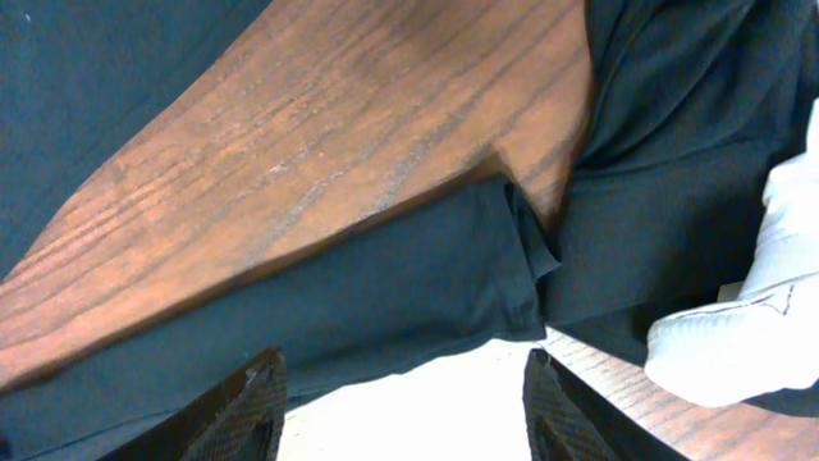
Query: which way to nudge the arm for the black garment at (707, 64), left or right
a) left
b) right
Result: b
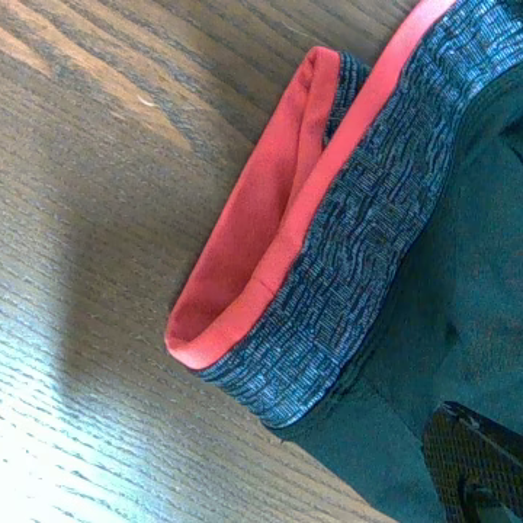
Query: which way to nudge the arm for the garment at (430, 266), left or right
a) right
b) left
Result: a
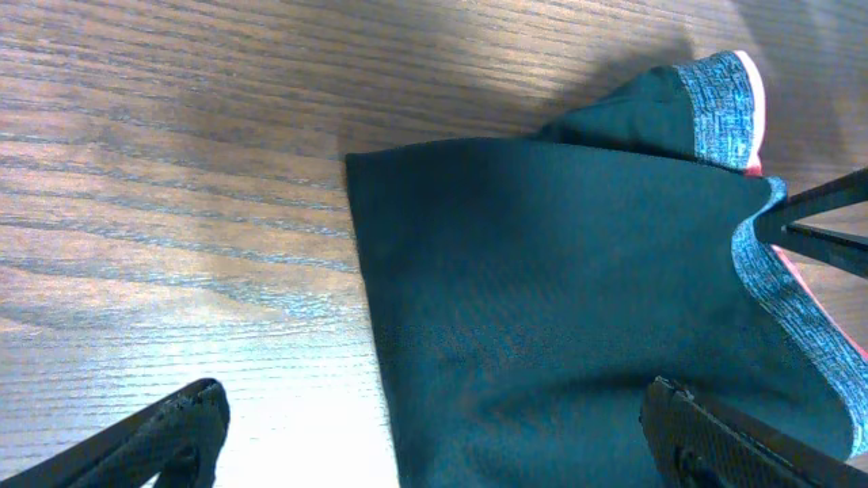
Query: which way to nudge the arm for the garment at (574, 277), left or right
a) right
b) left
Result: a
